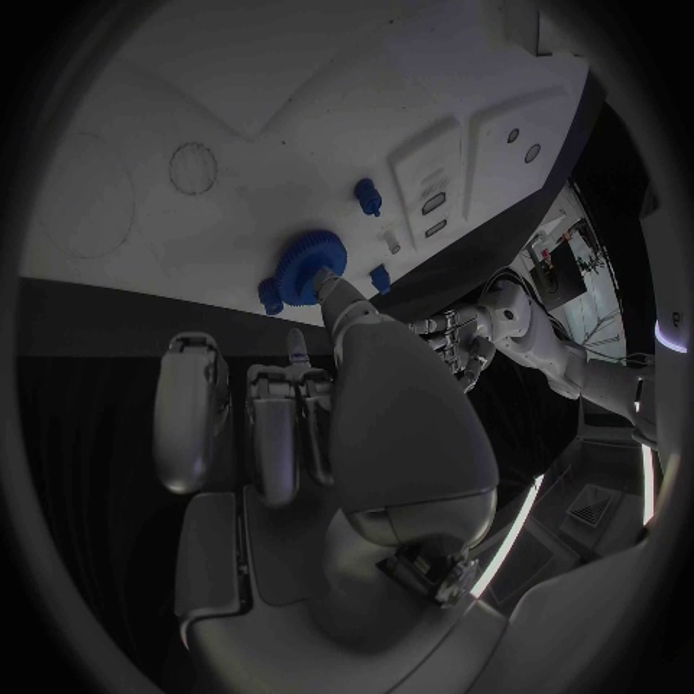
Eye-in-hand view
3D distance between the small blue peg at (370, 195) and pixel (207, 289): 13.2 cm
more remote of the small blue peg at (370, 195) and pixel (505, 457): Pixel (505, 457)
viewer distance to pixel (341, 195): 11.4 cm
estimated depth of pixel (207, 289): 12.8 cm
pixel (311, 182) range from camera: 9.8 cm
